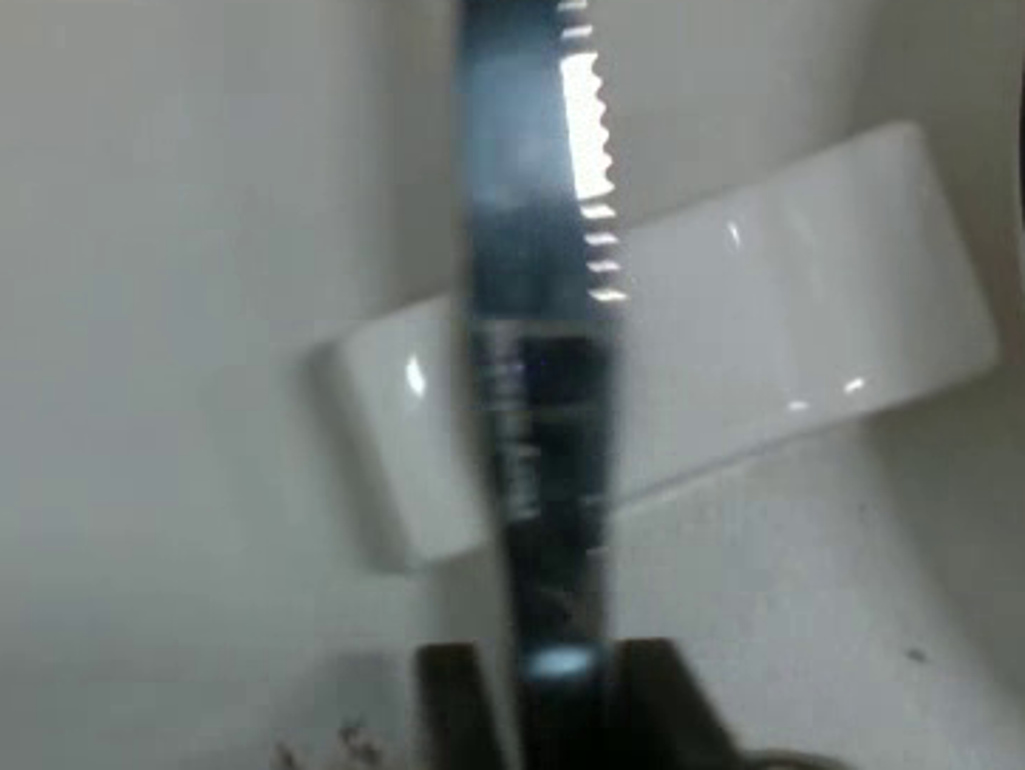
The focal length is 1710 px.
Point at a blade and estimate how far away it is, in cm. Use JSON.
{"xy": [547, 298], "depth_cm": 18.3}
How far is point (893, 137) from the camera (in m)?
0.201
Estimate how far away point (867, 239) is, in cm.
20.2
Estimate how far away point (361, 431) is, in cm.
21.4
